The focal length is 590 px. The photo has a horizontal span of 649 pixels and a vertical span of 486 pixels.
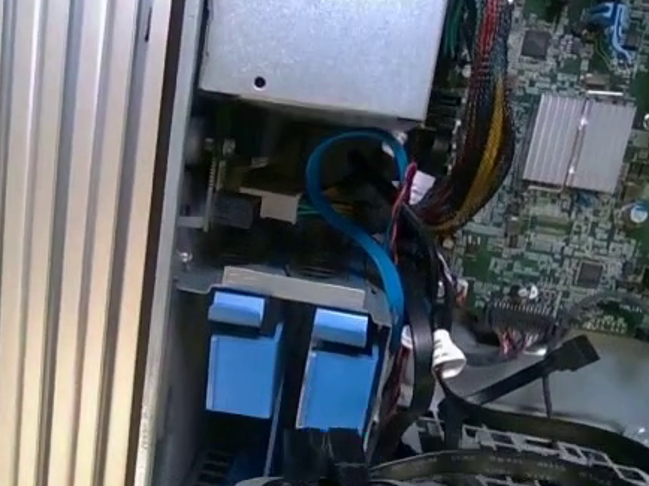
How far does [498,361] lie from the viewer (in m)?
0.313

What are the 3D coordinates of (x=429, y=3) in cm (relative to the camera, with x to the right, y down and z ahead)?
(2.7, -6.1, 15.7)

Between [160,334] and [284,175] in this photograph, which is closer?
[160,334]

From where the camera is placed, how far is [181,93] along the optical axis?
160mm

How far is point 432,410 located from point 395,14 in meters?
0.227

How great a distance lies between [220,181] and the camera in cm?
19.6

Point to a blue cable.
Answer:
(383, 265)

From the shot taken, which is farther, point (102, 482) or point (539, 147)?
point (102, 482)

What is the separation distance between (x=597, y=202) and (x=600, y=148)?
0.091 feet

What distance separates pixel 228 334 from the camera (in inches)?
7.24

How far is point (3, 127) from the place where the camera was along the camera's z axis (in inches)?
13.16

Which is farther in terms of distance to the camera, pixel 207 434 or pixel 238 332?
pixel 207 434

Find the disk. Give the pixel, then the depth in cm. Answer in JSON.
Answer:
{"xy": [295, 361], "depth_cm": 20.3}

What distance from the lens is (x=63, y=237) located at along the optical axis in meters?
0.341

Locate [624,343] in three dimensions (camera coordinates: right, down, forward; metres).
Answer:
(0.160, 0.054, 0.328)

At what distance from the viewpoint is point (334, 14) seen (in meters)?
0.159

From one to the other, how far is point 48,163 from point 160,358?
8.19 inches

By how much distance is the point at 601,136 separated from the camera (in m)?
0.292

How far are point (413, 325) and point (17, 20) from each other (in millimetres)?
278
